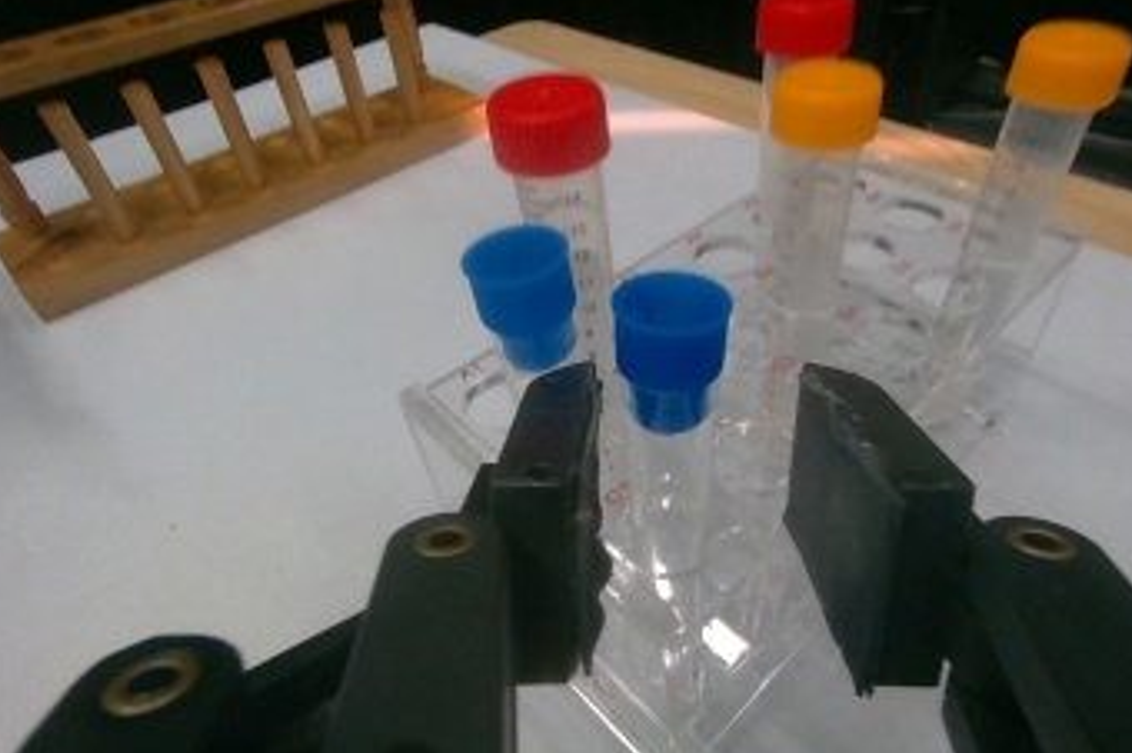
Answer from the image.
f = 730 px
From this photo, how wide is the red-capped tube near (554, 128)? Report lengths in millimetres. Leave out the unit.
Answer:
21
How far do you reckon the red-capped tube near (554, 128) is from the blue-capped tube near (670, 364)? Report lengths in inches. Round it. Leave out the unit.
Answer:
2
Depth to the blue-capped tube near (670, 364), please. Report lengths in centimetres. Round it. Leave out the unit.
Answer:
8
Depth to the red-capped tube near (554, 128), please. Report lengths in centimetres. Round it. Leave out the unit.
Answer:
12
